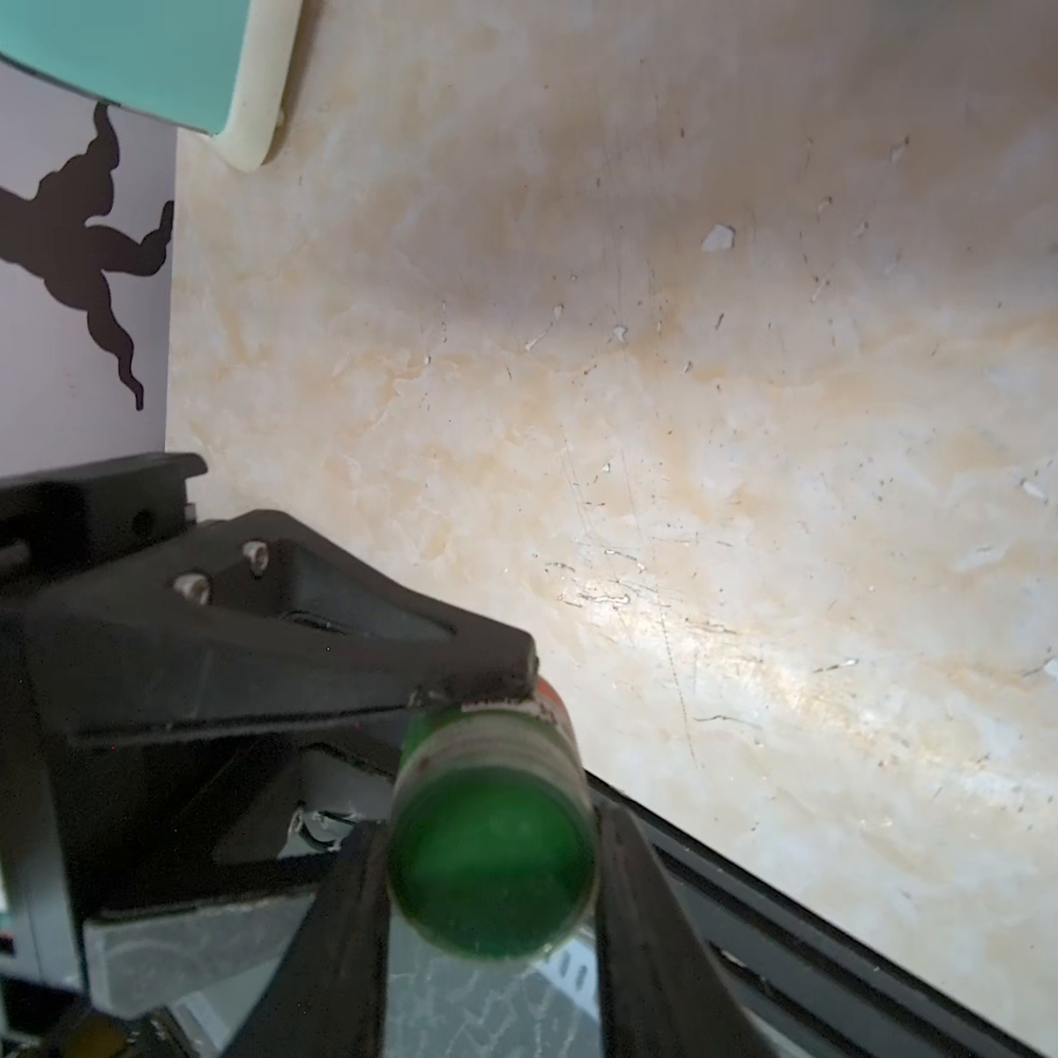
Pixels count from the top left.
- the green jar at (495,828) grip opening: 1.2 in
